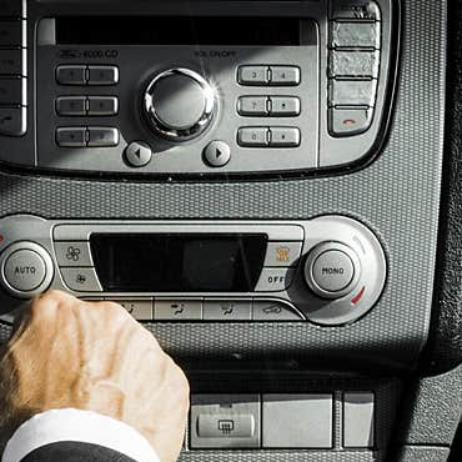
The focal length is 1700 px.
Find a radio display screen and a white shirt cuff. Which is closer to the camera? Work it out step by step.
Radio display screen: at (177, 31), depth ≈ 89.6 cm
White shirt cuff: at (84, 435), depth ≈ 81.3 cm
Comparison: 81.3 < 89.6
Closer to the camera: white shirt cuff
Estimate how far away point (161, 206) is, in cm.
90.9
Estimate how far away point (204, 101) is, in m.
0.890
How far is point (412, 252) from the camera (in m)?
0.921
